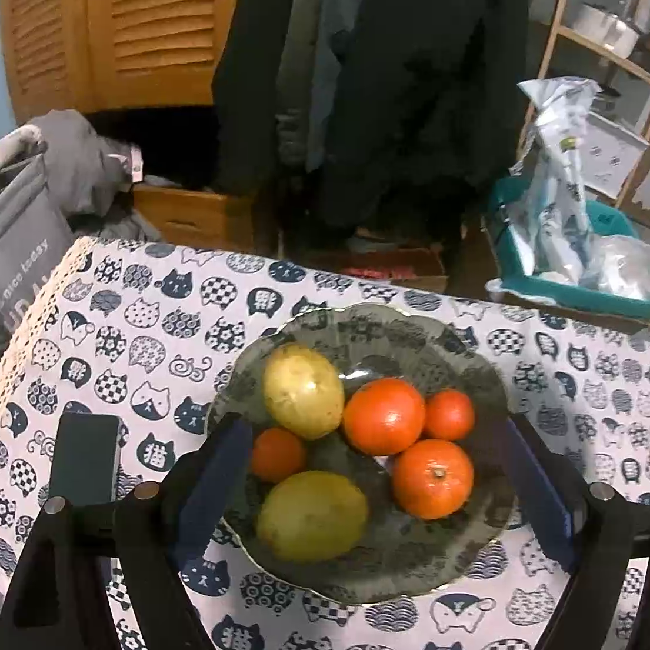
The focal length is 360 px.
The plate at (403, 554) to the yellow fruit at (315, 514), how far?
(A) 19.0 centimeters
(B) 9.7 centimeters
B
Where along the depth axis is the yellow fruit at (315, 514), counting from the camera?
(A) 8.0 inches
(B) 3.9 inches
A
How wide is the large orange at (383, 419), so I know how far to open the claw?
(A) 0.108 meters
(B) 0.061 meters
B
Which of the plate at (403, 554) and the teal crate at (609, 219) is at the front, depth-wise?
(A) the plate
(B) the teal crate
A
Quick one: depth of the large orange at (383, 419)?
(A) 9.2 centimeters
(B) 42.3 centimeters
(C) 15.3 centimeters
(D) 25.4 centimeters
D
